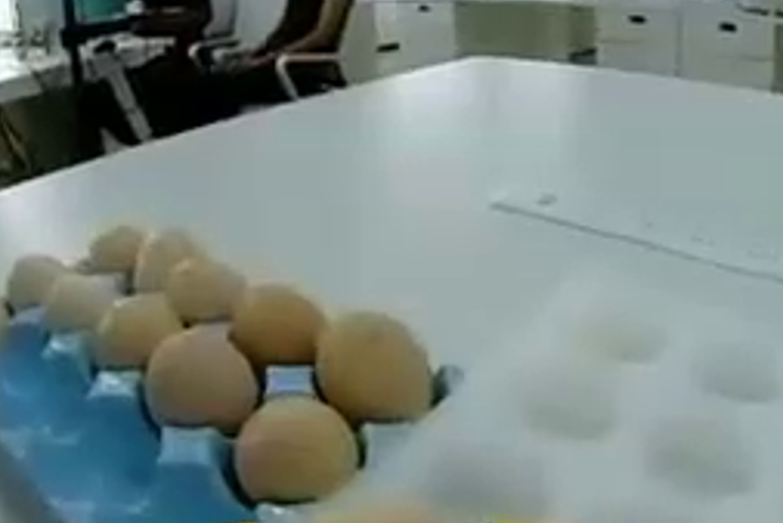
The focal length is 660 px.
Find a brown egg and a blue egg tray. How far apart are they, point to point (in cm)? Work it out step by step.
Brown egg: pixel (376, 376), depth ≈ 22.6 cm
Blue egg tray: pixel (128, 478), depth ≈ 20.1 cm
Offset across the image ≈ 9.1 cm
Depth offset = 22.6 − 20.1 = 2.5 cm
Straight-line distance = √(offset across the image² + depth offset²) = √(9.1² + 2.5²) = 9.4 cm
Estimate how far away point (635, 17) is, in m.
2.530
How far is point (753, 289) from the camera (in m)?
0.338
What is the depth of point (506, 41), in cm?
344.4
